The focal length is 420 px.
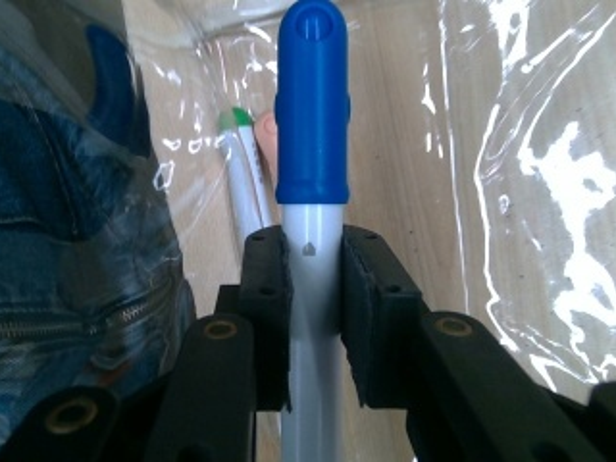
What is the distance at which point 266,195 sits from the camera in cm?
18.6

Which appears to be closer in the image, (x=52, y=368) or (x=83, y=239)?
(x=52, y=368)

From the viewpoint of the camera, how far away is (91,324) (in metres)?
0.216

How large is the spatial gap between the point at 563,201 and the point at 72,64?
0.276m

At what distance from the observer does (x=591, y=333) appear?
19.1cm

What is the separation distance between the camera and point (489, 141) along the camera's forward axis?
186mm

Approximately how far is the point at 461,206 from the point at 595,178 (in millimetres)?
55

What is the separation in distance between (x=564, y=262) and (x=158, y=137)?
19.1cm

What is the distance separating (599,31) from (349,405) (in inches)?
7.60

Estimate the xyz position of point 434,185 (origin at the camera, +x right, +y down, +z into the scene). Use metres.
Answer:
(0.055, -0.020, 0.189)

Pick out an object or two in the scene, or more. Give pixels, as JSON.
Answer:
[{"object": "blue-capped marker", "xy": [310, 116]}]

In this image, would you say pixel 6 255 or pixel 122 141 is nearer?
pixel 6 255

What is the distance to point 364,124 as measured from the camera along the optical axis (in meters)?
0.188

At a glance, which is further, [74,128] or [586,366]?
[74,128]

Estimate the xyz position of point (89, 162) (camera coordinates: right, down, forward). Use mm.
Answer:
(-134, -42, 246)

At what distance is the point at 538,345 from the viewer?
193 millimetres

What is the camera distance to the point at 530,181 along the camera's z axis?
187 millimetres

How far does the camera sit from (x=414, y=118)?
187 mm
